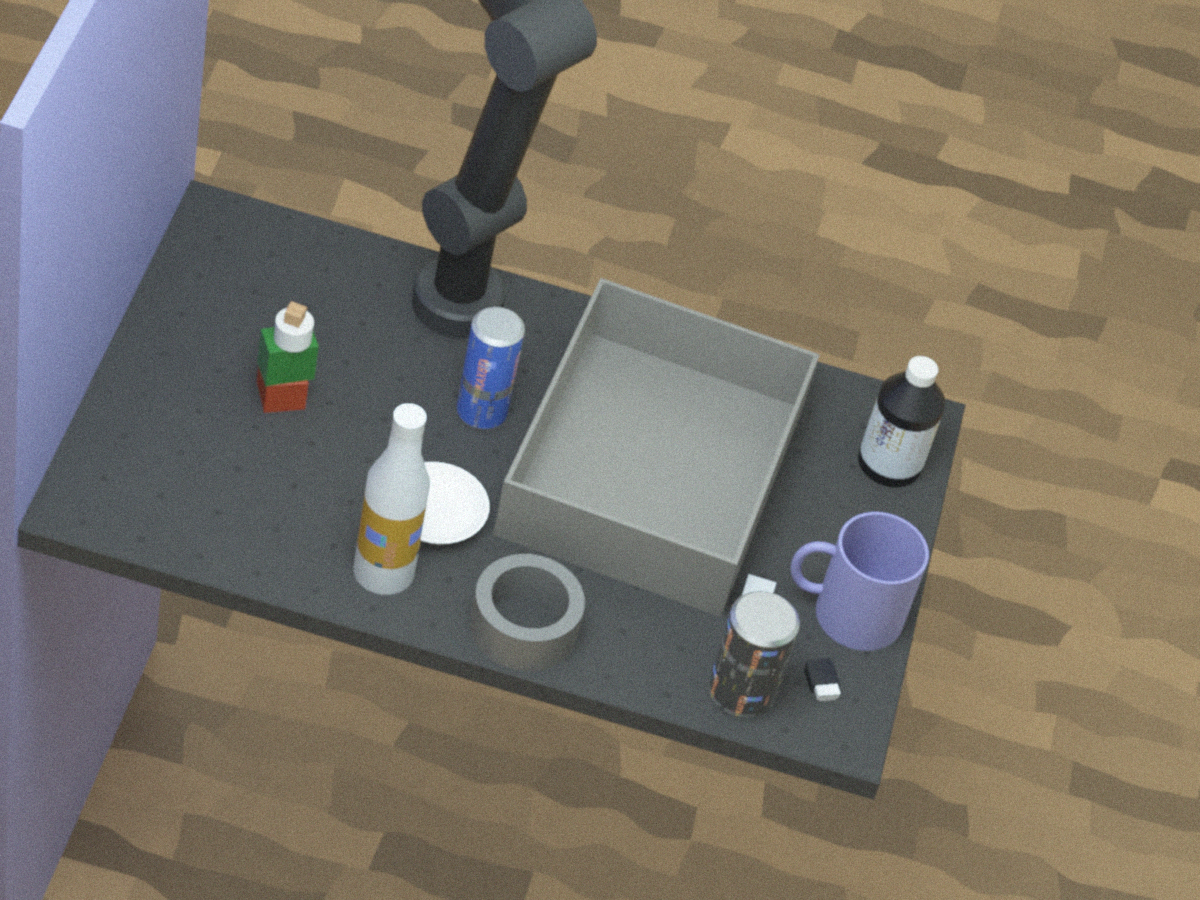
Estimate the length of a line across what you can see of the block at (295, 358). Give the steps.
True span ≈ 5.8 cm
Opposite edges: (258, 355), (316, 361)
Span in the image = √((316 − 258)² + (361 − 355)²) = 58 px
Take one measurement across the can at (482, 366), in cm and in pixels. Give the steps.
True span ≈ 5.2 cm
Opposite edges: (464, 363), (515, 373)
Span in the image = √((515 − 464)² + (373 − 363)²) = 52 px
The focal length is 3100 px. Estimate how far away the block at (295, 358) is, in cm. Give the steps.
Depth = focal length × true span / span in the image = 3100 × 5.8 / 58 = 310.0 cm
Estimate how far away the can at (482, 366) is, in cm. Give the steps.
Depth = focal length × true span / span in the image = 3100 × 5.2 / 52 = 310.0 cm
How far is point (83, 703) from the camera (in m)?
3.600
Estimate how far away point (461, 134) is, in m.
4.673
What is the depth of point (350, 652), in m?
4.012
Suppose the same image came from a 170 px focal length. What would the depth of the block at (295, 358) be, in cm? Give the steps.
Depth = focal length × true span / span in the image = 170 × 5.8 / 58 = 17.0 cm
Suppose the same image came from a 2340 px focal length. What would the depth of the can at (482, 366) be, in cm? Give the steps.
Depth = focal length × true span / span in the image = 2340 × 5.2 / 52 = 234.0 cm
